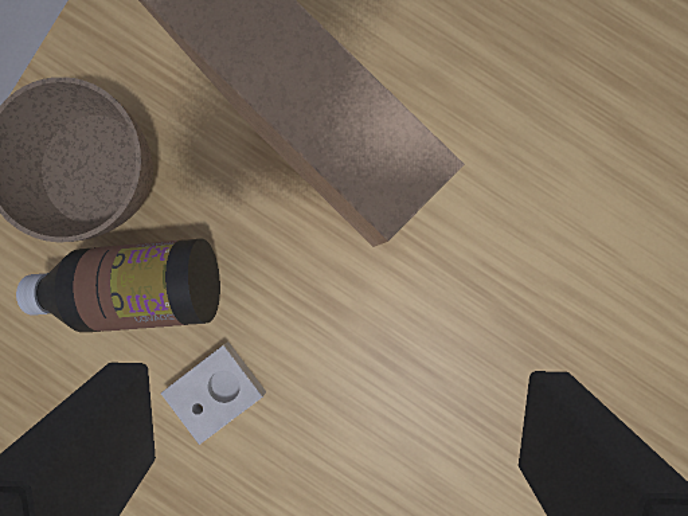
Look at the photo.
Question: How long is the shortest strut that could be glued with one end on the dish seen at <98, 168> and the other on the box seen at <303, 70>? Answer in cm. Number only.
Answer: 6.9

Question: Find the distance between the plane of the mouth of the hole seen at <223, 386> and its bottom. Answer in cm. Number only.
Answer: 0.8

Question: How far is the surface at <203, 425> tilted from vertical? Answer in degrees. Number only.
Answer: 90

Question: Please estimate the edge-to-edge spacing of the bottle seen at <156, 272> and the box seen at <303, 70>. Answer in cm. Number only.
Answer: 8.3

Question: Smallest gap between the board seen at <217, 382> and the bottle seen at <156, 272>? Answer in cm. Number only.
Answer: 2.4

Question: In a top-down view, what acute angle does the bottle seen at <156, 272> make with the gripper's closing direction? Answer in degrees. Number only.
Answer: 6

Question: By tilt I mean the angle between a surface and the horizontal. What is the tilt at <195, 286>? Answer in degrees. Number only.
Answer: 89

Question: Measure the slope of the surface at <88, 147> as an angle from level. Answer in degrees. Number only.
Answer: 0

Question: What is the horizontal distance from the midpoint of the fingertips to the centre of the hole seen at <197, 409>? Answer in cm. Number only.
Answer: 14.6

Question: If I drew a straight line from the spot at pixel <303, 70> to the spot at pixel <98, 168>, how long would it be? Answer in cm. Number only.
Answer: 25.8

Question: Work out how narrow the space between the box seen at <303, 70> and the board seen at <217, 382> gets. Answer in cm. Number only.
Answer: 13.4

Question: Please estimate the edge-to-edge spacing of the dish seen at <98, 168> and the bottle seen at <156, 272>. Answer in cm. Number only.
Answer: 0.6

